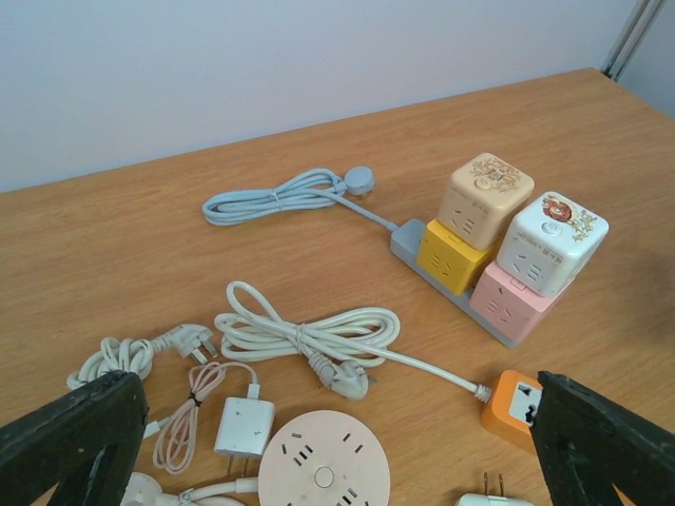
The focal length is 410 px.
### If I poke the white cube socket located at (x=554, y=236) on its left side, will it slide toward the centre of the photo?
No.

### Which gripper side, right or left, should face away from the white cube socket located at (x=554, y=236) for a sideways push, as the camera sees it?
Left.

### With scissors working down from the picture's top, which of the plug located at (x=245, y=431) or the pink cube located at (x=500, y=299) do they reach first?
The pink cube.

### Seen from the camera, does reaching the white adapter located at (x=324, y=459) from its right put the hand between the pink cube located at (x=500, y=299) and the white adapter located at (x=324, y=459)?
Yes.

### Taking image rows numbered from the bottom, is the row of the white adapter located at (x=324, y=459) minus the row of the pink cube located at (x=500, y=299) positive or negative?
Negative.

